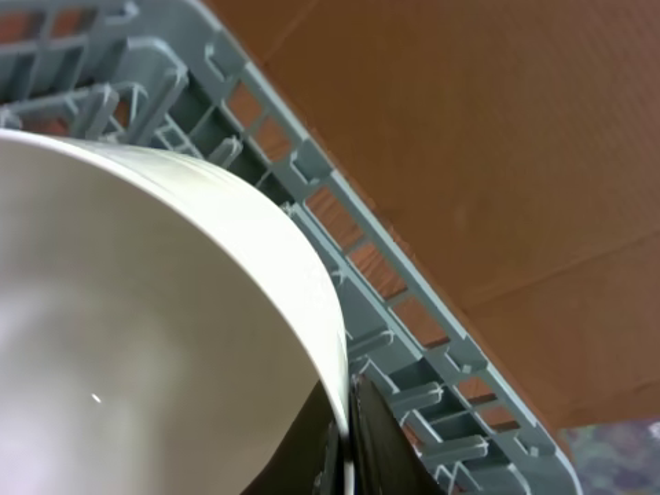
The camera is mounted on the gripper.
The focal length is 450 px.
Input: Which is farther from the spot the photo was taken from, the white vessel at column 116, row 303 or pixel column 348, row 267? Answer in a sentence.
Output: Given the white vessel at column 116, row 303 and pixel column 348, row 267, the farther one from the lens is pixel column 348, row 267.
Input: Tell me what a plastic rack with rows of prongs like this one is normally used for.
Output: It is normally used for holding dishes while they drain and dry.
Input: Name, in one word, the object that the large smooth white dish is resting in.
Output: Rack
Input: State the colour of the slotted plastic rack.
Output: Bluish grey
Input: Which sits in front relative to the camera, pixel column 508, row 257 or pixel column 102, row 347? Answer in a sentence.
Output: Checking pixel column 508, row 257 against pixel column 102, row 347, the one with less depth is pixel column 102, row 347.
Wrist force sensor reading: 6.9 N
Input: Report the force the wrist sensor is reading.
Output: The wrist force sensor reads 6.9 N.
